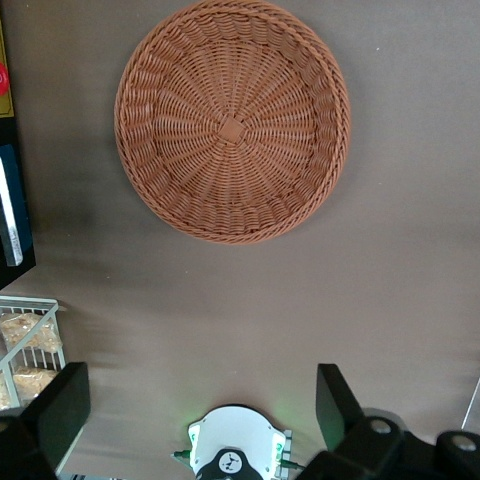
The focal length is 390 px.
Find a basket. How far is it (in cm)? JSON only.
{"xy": [233, 121], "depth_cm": 50.7}
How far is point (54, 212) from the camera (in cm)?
60.9
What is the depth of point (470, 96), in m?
0.478
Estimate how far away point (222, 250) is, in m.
0.602
